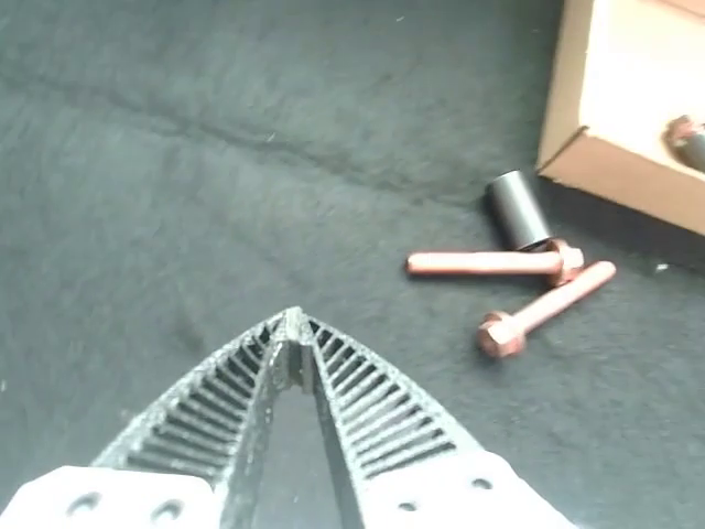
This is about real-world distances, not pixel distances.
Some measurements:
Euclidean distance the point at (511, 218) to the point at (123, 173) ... 16.9 cm
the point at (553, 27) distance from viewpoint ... 27.9 cm
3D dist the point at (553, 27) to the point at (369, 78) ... 11.6 cm
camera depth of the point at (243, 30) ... 24.4 cm
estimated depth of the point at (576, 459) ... 20.7 cm
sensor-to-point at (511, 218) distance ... 22.3 cm
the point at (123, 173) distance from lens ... 21.2 cm
